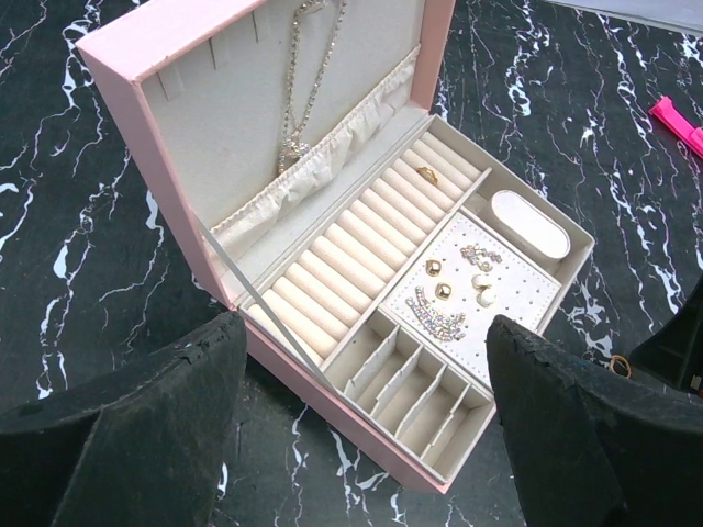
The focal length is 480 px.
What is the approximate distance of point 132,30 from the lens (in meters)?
0.158

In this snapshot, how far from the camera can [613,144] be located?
1.744 feet

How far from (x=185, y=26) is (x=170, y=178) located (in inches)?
2.20

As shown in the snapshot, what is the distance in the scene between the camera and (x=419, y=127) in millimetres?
377

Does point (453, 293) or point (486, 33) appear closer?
point (453, 293)

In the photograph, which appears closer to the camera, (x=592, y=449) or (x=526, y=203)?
(x=592, y=449)

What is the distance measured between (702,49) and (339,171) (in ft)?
2.055

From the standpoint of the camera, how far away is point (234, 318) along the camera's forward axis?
0.141 m

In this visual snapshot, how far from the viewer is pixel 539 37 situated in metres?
0.579

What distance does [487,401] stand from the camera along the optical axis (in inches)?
11.98

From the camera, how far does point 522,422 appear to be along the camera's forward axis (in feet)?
0.372

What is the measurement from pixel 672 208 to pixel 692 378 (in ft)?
0.865

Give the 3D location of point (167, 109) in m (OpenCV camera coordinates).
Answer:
(-0.072, -0.060, 0.189)

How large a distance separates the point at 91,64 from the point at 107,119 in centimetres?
29.4

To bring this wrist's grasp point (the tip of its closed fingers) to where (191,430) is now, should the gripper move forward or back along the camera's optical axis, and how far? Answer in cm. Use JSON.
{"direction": "back", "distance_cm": 4.4}

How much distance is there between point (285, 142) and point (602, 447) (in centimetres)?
23.7

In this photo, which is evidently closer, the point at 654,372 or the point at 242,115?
the point at 242,115

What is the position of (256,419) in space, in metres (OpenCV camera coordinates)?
(-0.069, 0.114, 0.347)

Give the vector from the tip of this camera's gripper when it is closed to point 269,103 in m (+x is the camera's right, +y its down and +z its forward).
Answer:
(-0.046, -0.100, 0.094)

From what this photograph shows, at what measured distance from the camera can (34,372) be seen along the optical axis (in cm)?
33.2

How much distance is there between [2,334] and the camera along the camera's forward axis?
337 millimetres

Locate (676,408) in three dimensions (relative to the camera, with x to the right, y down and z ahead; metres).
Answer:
(0.052, 0.023, 0.073)

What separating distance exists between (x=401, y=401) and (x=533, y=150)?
325 millimetres

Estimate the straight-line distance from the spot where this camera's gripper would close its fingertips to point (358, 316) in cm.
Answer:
16.9

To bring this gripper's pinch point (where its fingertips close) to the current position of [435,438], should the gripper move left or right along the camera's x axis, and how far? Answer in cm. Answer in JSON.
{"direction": "right", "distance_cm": 4.8}

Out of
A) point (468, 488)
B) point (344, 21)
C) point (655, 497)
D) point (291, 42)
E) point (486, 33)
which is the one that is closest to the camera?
point (655, 497)

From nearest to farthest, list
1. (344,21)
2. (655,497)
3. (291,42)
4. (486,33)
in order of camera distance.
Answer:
(655,497), (291,42), (344,21), (486,33)
